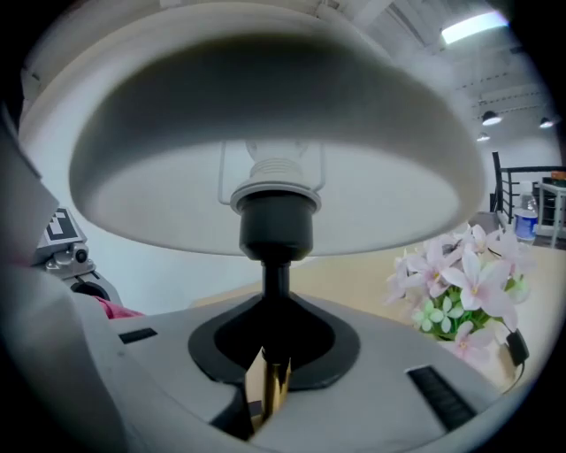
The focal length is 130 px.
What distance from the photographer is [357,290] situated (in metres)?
0.31

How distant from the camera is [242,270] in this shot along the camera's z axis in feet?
1.57

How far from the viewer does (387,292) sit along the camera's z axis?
0.26 metres

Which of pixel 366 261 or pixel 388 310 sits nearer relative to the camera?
pixel 388 310

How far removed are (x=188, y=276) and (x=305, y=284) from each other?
419 millimetres

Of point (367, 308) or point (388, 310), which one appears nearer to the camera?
point (388, 310)

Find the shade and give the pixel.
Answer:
(274,116)

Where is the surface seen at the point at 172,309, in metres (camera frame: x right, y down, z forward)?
(-0.428, 0.336, 0.391)

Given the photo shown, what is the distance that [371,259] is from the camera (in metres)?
0.43

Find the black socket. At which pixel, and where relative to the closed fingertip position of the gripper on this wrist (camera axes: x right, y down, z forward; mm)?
(274, 222), offset (4, -54, -36)

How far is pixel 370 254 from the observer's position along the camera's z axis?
0.46 meters

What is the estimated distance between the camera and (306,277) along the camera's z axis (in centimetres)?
44.7

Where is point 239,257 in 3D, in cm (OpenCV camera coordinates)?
(-15.3, 12.2, 47.4)

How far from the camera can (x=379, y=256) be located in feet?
1.41

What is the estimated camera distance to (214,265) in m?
0.45

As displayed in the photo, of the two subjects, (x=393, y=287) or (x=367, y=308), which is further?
(x=367, y=308)

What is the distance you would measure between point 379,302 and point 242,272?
0.44 meters

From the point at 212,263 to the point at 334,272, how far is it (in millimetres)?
434
